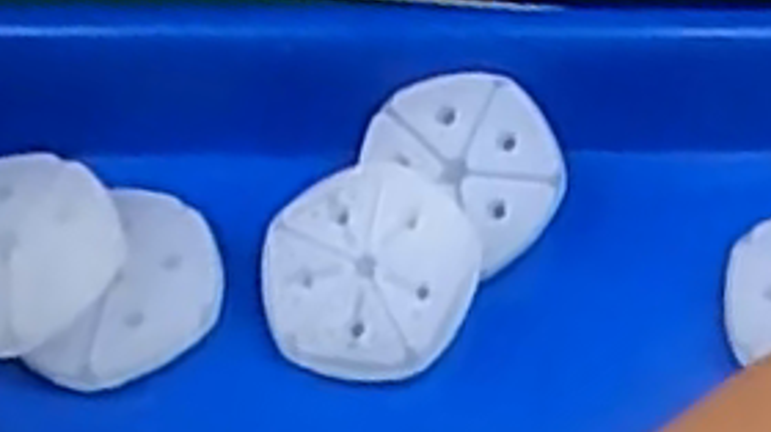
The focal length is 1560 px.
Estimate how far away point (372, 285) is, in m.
0.28
